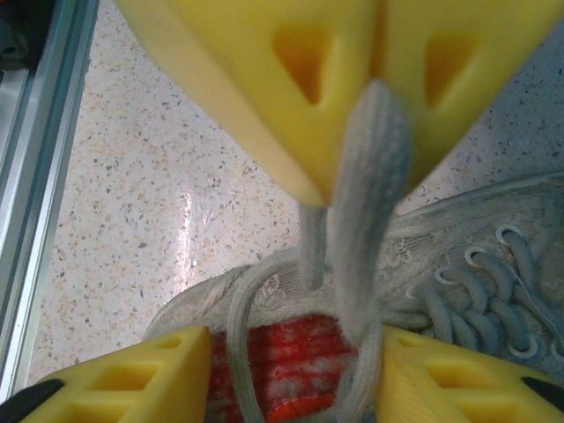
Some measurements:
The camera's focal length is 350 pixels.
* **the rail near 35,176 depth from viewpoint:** 24.2cm.
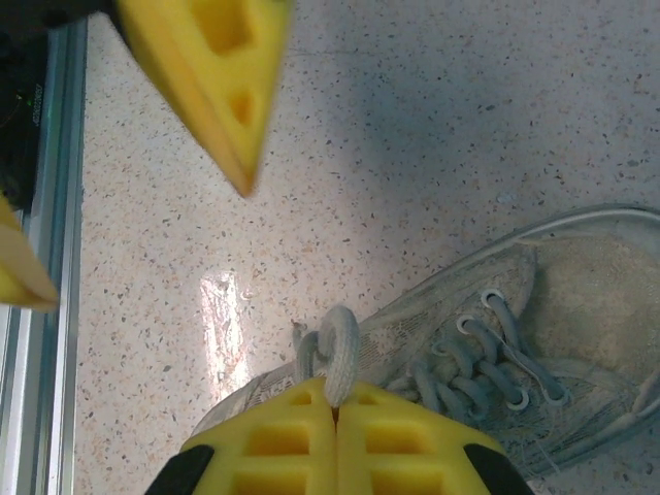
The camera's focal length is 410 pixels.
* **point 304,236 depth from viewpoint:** 25.2cm.
